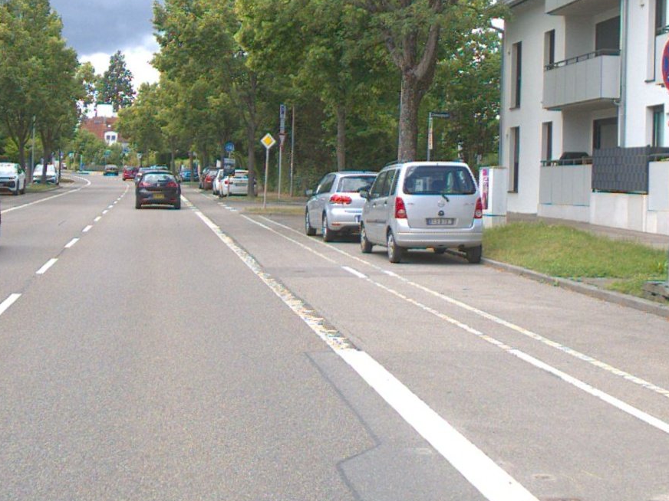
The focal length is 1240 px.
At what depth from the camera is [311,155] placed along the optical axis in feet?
219

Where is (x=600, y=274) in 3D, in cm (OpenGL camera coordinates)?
(375, -31, -1800)

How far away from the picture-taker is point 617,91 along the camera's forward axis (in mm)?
33988

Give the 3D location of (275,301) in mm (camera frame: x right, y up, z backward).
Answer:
(-719, -576, -14883)

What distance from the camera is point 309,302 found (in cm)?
1475

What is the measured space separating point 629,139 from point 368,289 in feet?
62.3

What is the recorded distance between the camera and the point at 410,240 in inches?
826

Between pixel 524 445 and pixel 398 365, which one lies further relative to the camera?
pixel 398 365

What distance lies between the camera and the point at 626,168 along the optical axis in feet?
103

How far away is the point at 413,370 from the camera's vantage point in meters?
9.80

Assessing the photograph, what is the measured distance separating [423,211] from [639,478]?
574 inches

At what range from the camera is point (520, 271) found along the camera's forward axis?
764 inches

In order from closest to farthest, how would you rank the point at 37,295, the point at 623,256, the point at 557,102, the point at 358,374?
1. the point at 358,374
2. the point at 37,295
3. the point at 623,256
4. the point at 557,102

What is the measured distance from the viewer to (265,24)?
40.9m

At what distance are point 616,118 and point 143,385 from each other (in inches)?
1191

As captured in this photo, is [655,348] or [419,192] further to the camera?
[419,192]

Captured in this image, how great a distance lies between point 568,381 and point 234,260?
12135 mm

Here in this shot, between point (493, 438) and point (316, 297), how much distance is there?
323 inches

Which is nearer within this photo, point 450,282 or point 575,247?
point 450,282

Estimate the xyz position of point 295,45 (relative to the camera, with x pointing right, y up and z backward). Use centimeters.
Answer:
(-131, 660, -4157)

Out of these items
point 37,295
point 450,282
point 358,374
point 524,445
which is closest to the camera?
point 524,445

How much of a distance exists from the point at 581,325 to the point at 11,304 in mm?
6222

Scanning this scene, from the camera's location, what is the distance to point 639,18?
33085mm
